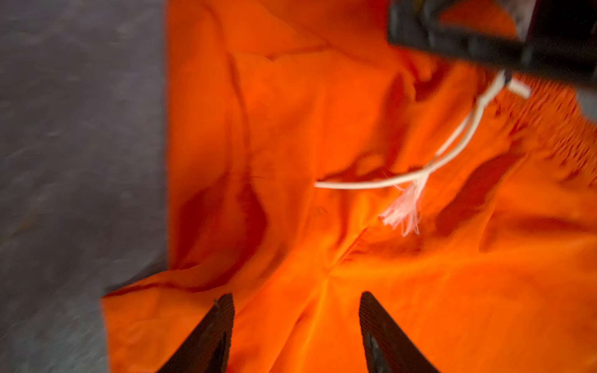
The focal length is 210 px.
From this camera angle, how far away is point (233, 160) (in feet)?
0.572

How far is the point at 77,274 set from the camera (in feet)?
0.533

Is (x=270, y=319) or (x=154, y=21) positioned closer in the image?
(x=270, y=319)

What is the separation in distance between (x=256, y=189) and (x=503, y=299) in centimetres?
23.7

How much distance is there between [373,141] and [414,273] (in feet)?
0.363

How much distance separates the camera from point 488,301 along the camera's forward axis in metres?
0.186

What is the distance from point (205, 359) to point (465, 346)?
0.224 metres

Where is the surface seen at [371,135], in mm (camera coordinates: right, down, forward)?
(66, -40, 185)

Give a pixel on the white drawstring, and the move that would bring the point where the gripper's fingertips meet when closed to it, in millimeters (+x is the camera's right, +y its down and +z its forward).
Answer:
(452,151), offset (132, -77, 83)

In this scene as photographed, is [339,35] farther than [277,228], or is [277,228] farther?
[339,35]

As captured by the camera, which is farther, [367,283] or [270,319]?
[367,283]

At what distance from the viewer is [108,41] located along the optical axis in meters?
0.174

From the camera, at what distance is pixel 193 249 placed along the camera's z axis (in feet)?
0.536

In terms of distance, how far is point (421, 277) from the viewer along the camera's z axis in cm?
18.1

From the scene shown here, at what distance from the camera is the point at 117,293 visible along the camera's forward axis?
164mm

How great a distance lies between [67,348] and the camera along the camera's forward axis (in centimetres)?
15.9

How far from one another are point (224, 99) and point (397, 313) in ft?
0.736

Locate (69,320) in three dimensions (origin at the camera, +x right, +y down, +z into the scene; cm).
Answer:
(-17.4, 9.7, 16.0)
